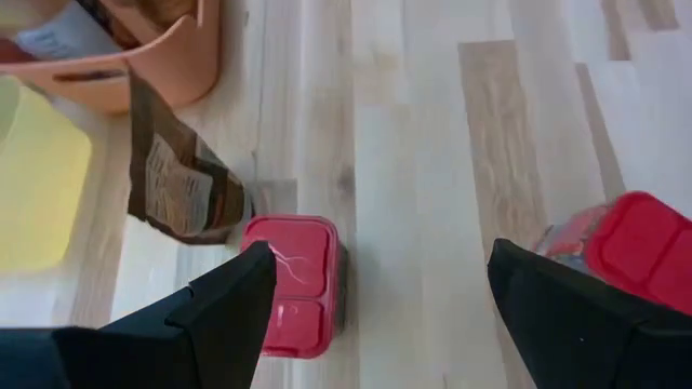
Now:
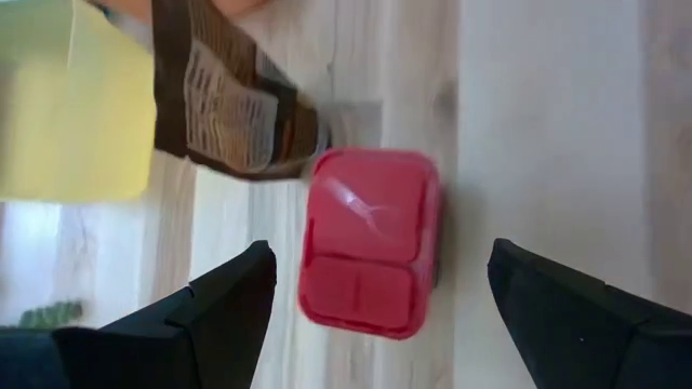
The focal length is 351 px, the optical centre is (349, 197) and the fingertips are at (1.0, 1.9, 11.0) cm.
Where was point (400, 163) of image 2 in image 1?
[311, 224]
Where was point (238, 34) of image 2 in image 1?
[184, 128]
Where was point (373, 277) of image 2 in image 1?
[290, 310]
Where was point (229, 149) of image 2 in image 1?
[173, 216]
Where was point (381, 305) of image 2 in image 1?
[296, 331]
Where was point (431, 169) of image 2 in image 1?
[333, 228]
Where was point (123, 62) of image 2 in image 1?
[59, 140]
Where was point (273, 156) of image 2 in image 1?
[206, 222]
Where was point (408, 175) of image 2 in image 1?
[316, 232]
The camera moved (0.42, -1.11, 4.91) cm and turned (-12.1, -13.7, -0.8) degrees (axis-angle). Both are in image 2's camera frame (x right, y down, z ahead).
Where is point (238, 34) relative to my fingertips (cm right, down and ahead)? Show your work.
Same point in image 1: (184, 128)
Lens distortion: small
Without the rotation = (184, 128) rotated by (12.1, 13.7, 0.8) degrees = (272, 53)
Parallax in x = 272 - 238 = 34 px
Pixels from centre = 272 - 349 = -77 px
Depth = (focal length · move right - pixels from centre · move ahead) / parallax = (351 · 0.42 - (-77) · 4.91) / 34 = (147.42 - (-378.07)) / 34 = 525.49 / 34 = 15.5 cm
Right of the camera ≈ -4.9 cm
Down from the camera ≈ -7.3 cm
From the fingertips = (right, down, depth) - fingertips = (-4.9, -7.3, 15.5) - (1.0, 1.9, 11.0) = (-5.9, -9.2, 4.5) cm
Would the fingertips close on that exact spot? no
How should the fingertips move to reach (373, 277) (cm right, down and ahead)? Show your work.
Same point in image 1: (290, 310)
Lens distortion: small
Without the rotation = (290, 310) rotated by (12.1, 13.7, 0.8) degrees = (375, 231)
Parallax in y = 231 - 277 = -46 px
Pixels from centre = 231 - 197 = 34 px
Depth = (focal length · move down - pixels from centre · move ahead) / parallax = (351 · (-1.11) - 34 · 4.91) / (-46) = (-389.61 - 166.94) / (-46) = -556.55 / (-46) = 12.1 cm
Right of the camera = (x - centre x) · depth / focal length = (373 - 349) · 12.1 / 351 = 0.8 cm
Down from the camera = (y - centre y) · depth / focal length = (277 - 197) · 12.1 / 351 = 2.8 cm
From the fingertips = (right, down, depth) - fingertips = (0.8, 2.8, 12.1) - (1.0, 1.9, 11.0) = (-0.2, 0.9, 1.1) cm
Would the fingertips close on that exact spot? maybe
